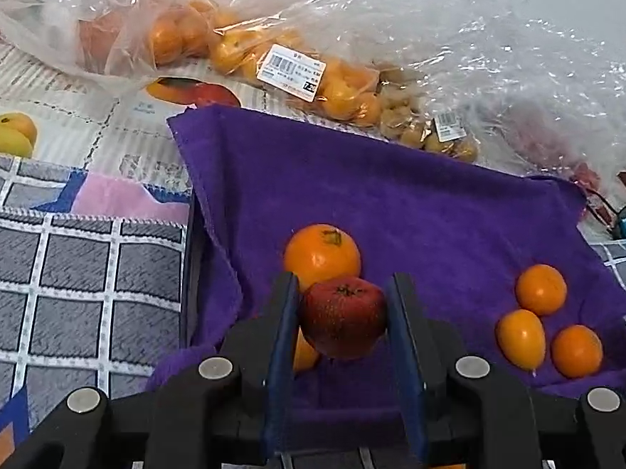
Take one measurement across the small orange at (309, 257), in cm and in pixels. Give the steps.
Physical size ≈ 4.1 cm
Opposite edges: (283, 266), (355, 244)
Size in pixels = √((355 - 283)² + (266 - 244)²) = 75 px
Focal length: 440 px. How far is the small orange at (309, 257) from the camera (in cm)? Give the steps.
Distance = focal length · physical size / size in pixels = 440 · 4.1 / 75 = 24.1 cm
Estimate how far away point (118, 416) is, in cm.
6.4
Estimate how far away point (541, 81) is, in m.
0.391
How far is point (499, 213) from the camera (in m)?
0.382
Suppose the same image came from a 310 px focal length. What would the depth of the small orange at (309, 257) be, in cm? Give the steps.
Distance = focal length · physical size / size in pixels = 310 · 4.1 / 75 = 16.9 cm
